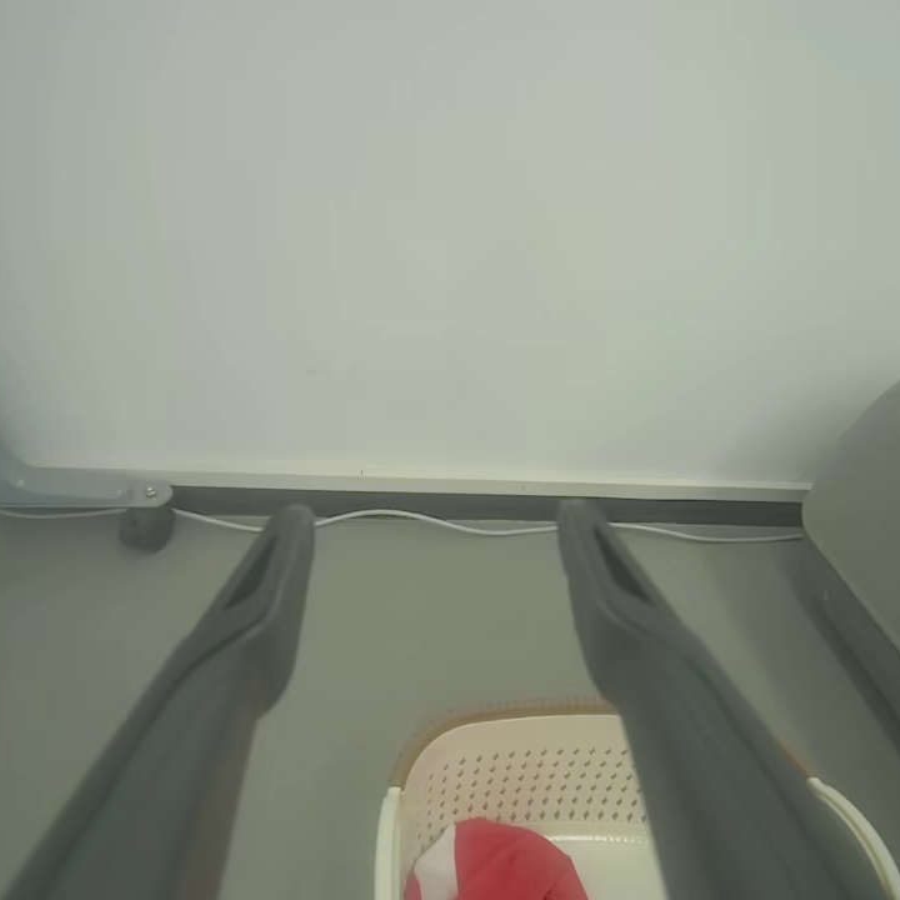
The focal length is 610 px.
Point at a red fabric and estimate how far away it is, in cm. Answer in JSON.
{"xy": [515, 866], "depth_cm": 47.2}
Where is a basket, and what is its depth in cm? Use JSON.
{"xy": [526, 766], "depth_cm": 47.0}
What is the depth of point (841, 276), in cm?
65.8
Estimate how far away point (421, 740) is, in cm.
40.5
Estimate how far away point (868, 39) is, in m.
0.519
